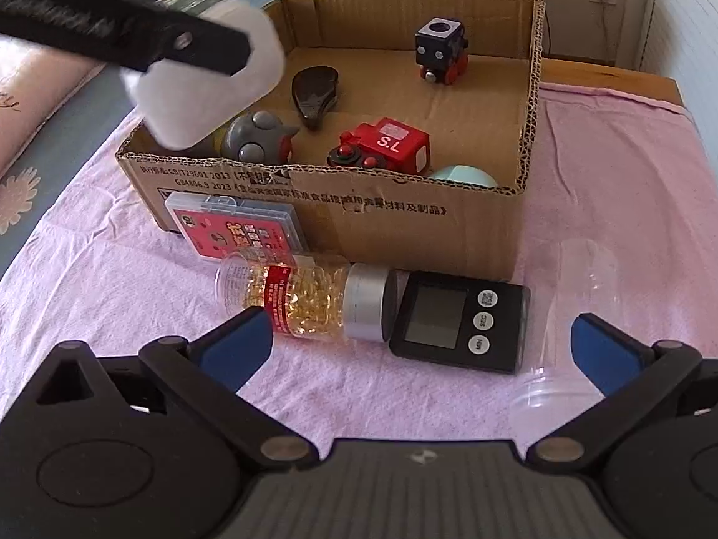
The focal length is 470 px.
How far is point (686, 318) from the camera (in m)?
0.23
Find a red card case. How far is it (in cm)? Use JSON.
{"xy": [236, 230], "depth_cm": 25.3}
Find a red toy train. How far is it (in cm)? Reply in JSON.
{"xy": [387, 147], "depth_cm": 28.3}
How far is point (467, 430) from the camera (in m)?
0.21
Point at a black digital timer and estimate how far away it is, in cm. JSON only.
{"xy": [461, 321], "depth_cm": 24.0}
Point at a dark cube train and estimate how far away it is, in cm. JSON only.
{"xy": [439, 49], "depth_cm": 35.0}
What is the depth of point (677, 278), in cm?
25.0
